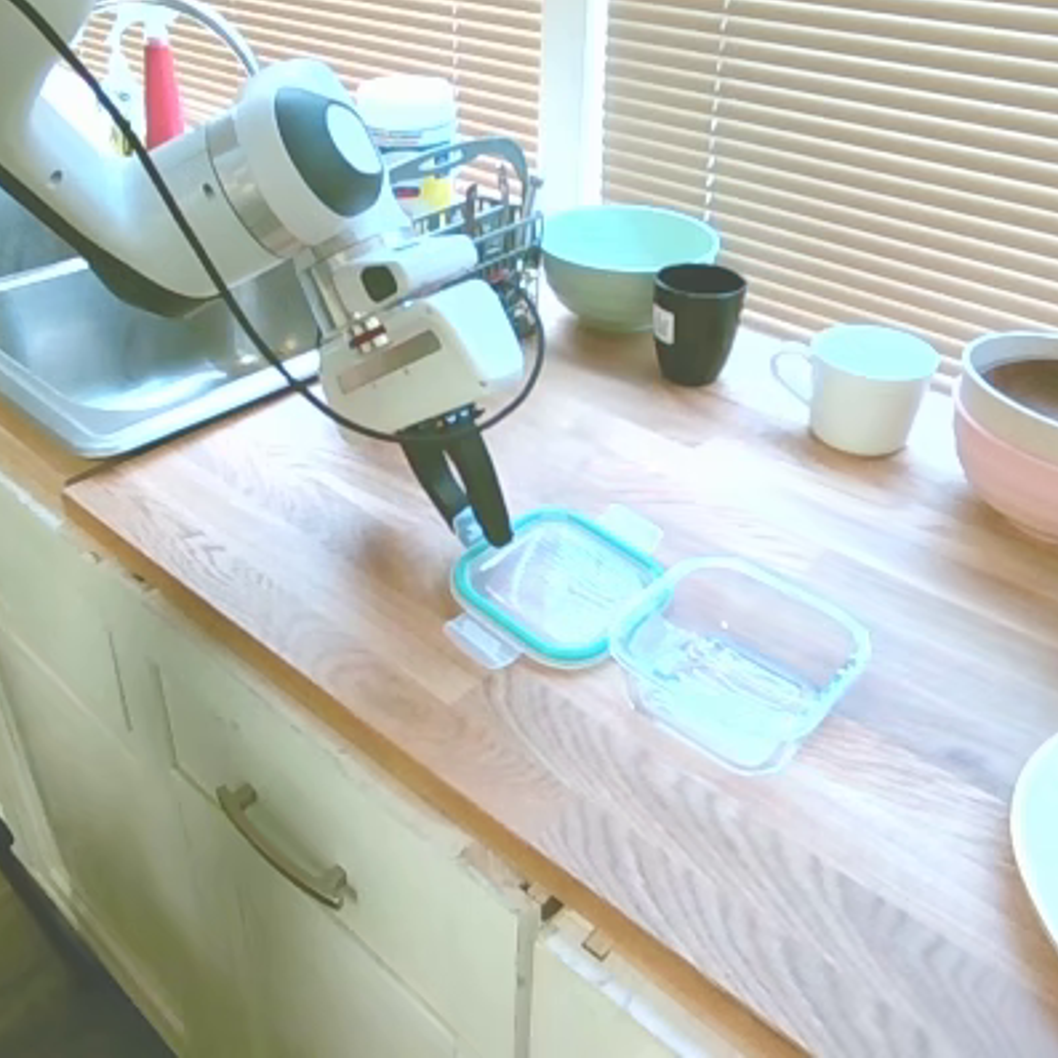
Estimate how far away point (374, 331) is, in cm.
70.7
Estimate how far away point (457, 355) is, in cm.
66.0
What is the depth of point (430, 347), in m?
0.68
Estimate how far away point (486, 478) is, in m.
0.72
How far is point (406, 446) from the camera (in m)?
0.76
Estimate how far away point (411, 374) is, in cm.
70.6
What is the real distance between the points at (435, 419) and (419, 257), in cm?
11.8
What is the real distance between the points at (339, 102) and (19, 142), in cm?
19.0
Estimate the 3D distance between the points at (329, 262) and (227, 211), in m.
0.10
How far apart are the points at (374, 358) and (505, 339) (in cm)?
11.7
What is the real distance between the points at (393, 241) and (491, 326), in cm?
9.6
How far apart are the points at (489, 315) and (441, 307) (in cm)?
3.3
